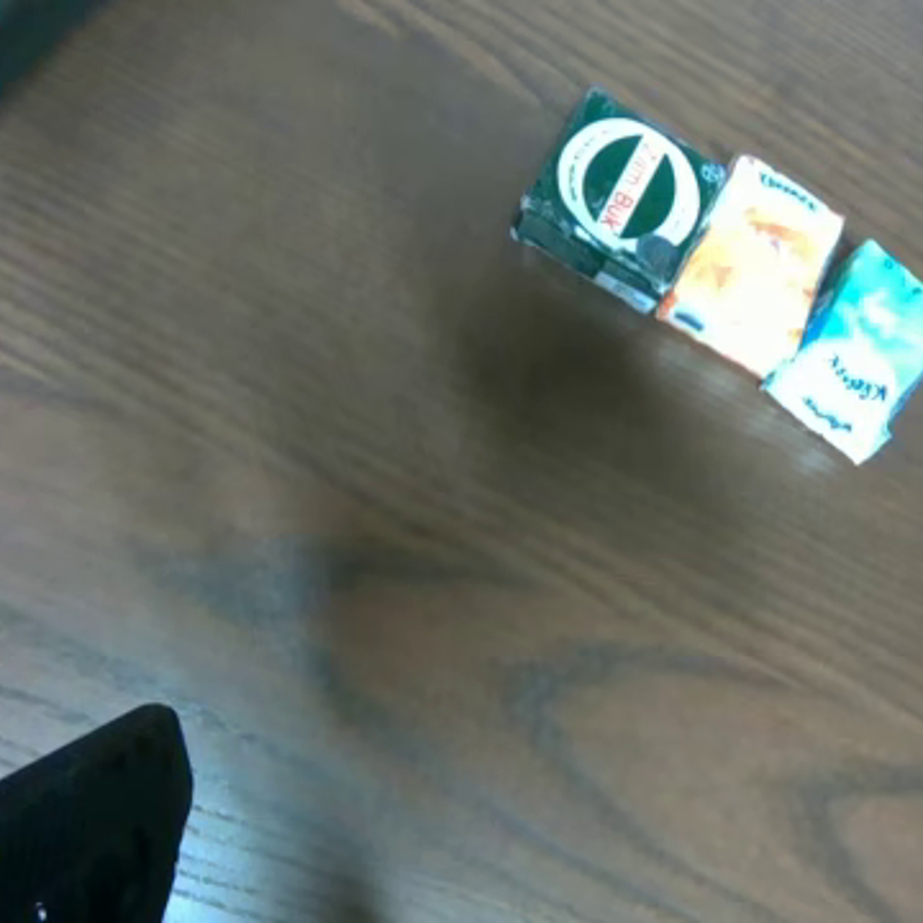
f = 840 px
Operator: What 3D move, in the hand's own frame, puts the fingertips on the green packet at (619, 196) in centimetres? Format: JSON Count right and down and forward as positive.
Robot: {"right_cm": 1.4, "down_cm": -2.6, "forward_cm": 24.8}
